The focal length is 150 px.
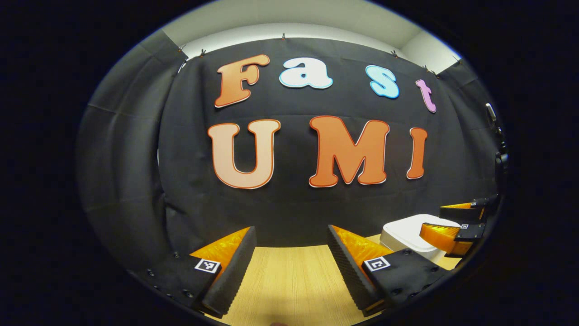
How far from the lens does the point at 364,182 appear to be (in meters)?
0.540

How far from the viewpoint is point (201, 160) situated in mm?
509

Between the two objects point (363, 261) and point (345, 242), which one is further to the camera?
point (345, 242)

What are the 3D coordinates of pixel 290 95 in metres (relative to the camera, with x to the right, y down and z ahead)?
(0.003, -0.315, 0.508)

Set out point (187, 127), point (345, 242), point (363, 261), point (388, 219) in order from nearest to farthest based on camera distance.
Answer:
1. point (363, 261)
2. point (345, 242)
3. point (187, 127)
4. point (388, 219)

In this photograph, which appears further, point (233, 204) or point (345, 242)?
point (233, 204)

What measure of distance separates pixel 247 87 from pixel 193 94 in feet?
0.832

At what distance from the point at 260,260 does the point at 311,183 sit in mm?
447

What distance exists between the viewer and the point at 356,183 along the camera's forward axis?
0.543m

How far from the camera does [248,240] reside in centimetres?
11.2

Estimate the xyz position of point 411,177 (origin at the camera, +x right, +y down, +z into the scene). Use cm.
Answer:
(61.8, 6.7, 53.9)

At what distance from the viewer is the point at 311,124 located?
508 mm

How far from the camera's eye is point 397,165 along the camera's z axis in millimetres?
534

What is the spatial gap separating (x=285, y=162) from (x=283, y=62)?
1.745 ft

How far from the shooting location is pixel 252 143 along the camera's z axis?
0.512 m

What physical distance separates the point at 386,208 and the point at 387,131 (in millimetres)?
407

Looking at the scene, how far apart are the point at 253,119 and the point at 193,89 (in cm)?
36.1

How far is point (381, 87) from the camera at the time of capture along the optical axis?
1.609 ft

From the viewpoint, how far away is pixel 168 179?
0.407 meters

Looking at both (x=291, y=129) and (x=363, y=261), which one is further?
(x=291, y=129)

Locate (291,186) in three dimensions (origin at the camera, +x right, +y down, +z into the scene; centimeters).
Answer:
(0.6, 8.6, 53.6)

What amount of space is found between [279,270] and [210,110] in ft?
2.625

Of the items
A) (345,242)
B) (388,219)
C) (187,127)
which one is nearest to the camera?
(345,242)
